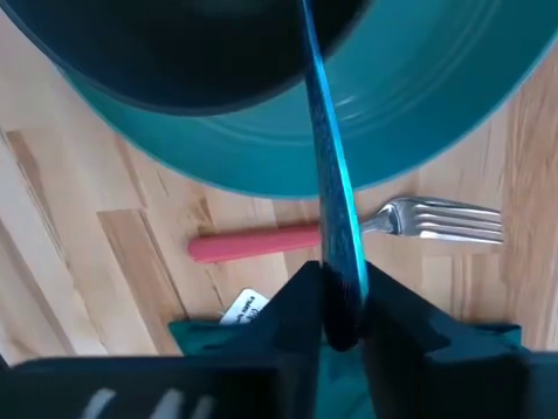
State whether the thin handle at column 243, row 245 appears left or right of the gripper. Tell me briefly.
I'd say left.

am i left of the plate at column 433, row 59
(yes/no)
yes

how much further forward from the fingertips to the thin handle at column 243, row 245
A rough figure will do. Tell me briefly.
About 13 cm.

The plate at column 433, row 59 — how far ahead of the fingertips along the approach axis? A rough figure will do. Tell me briefly.
10 cm.

